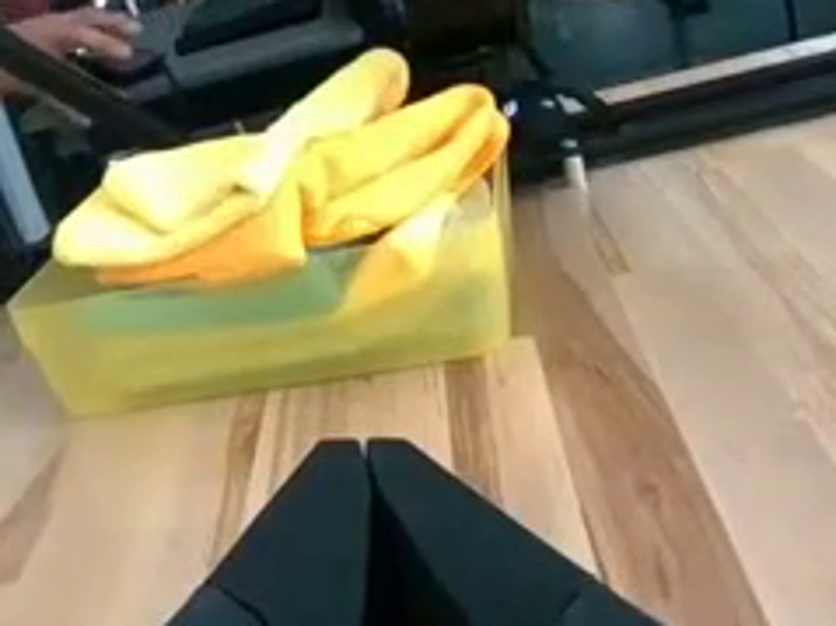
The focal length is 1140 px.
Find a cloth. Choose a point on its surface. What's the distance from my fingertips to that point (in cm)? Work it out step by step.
Where the fingertips would meet: pixel (374, 487), depth ≈ 10.9 cm
Cloth: pixel (211, 215), depth ≈ 53.4 cm
Forward = object depth - fingertip depth = 53.4 - 10.9 = 42.5 cm
Right of the fingertips ≈ -3.5 cm
Down from the fingertips ≈ -5.6 cm
Straight-line distance = √(forward² + right² + down²) = √(42.5² + (-3.5)² + (-5.6)²) = 43.0 cm
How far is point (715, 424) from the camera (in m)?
0.433
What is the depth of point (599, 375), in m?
0.490
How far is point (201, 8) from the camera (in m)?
1.311
